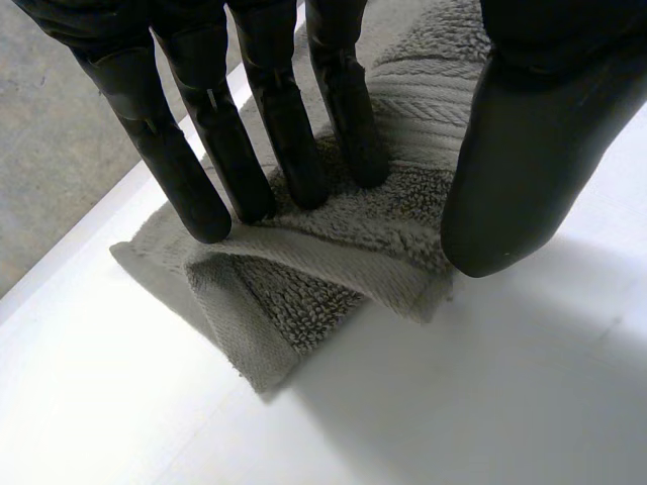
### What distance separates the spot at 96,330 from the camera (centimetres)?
28.6 centimeters.

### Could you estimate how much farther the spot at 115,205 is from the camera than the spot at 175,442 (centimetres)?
33.2 centimeters.

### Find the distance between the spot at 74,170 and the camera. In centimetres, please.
56.5 centimeters.

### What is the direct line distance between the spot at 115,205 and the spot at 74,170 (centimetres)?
11.3 centimeters.

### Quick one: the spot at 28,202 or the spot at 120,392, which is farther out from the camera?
The spot at 28,202.

